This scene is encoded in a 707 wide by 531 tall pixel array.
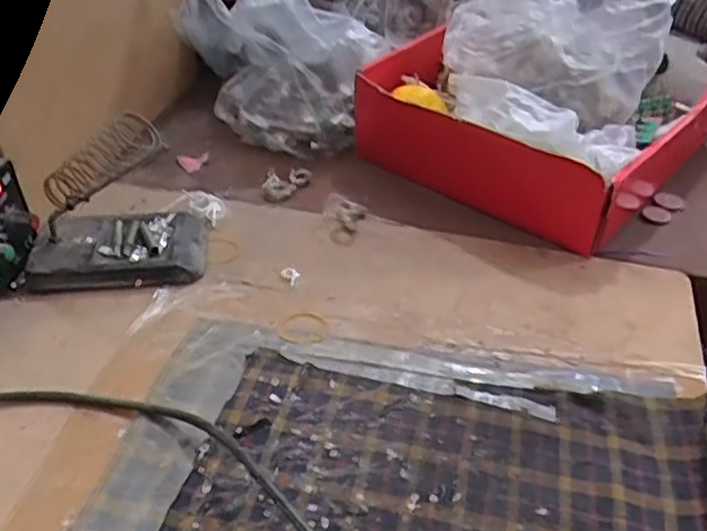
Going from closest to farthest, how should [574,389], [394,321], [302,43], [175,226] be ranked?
[574,389]
[394,321]
[175,226]
[302,43]

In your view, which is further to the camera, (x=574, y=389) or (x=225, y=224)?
(x=225, y=224)

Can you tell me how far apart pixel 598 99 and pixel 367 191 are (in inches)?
7.10

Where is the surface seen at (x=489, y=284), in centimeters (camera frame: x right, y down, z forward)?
(8.7, 1.2, 45.1)

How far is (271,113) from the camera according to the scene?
22.86 inches

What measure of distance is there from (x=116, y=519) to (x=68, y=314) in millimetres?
155

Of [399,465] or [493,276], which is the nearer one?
[399,465]

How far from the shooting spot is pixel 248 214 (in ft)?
1.658

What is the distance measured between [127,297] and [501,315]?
0.230 metres

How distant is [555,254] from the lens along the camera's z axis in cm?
47.6

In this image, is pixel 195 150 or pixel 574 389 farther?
pixel 195 150

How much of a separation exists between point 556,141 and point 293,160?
217 mm

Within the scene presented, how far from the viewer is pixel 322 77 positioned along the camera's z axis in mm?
564

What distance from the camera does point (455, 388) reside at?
1.236 ft

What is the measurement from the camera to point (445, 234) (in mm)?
486

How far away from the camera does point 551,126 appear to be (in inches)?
17.71

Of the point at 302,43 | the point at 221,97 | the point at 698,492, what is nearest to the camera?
the point at 698,492

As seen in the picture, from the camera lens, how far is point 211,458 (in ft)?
1.121

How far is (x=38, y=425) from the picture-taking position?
360mm

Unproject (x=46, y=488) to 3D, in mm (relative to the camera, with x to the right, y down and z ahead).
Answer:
(-145, 106, 333)

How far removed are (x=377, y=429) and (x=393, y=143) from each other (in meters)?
0.245

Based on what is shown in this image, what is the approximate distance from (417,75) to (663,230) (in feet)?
0.711

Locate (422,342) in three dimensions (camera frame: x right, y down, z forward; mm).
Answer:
(40, 45, 409)
